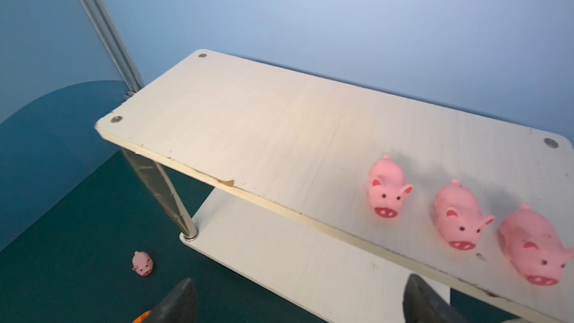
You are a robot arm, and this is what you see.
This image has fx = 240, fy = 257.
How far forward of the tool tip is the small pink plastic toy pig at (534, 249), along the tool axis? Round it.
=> About 5 cm.
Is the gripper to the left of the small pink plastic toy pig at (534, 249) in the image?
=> Yes.
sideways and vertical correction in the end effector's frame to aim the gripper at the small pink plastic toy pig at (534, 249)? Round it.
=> Right by 16 cm; down by 4 cm.
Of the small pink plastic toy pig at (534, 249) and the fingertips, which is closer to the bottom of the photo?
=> The fingertips.
